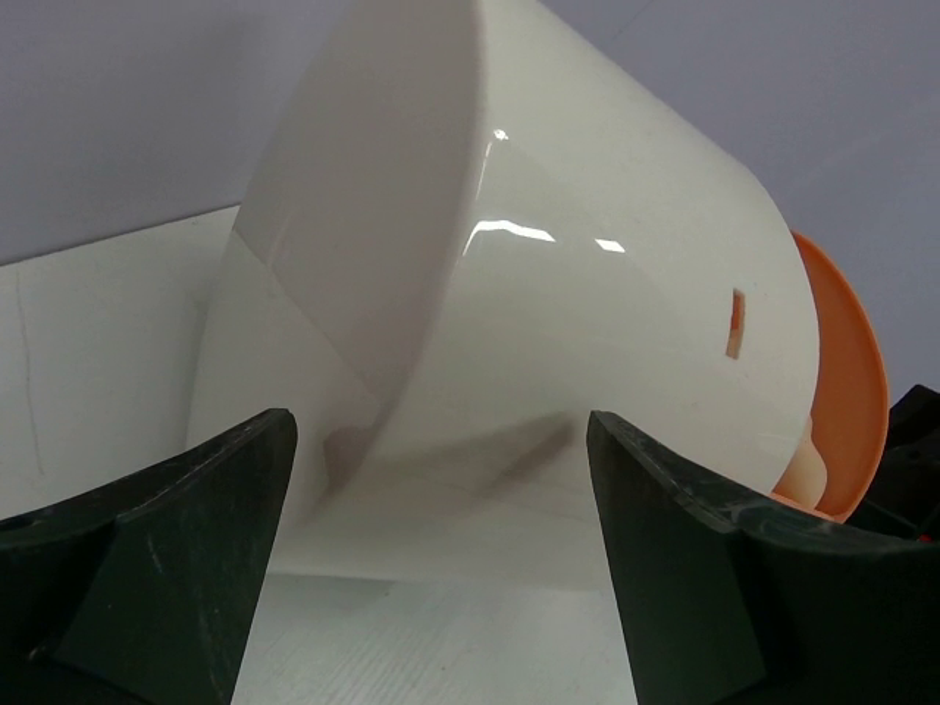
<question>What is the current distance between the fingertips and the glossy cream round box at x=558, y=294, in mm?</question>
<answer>45 millimeters</answer>
